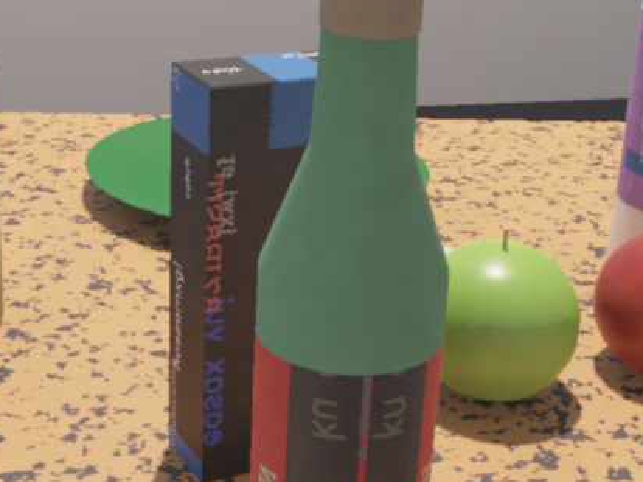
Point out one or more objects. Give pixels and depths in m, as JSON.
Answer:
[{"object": "bottle", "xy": [348, 350], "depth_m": 0.402}]

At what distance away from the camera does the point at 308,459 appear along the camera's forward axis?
1.375 feet

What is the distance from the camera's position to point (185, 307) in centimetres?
54.1

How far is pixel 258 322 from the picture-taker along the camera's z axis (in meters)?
0.424

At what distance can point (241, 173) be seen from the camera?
50.9 centimetres

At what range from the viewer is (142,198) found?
0.812m

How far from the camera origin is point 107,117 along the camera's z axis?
0.991 meters

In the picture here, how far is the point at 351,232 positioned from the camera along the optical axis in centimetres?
39.5

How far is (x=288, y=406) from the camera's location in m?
0.416
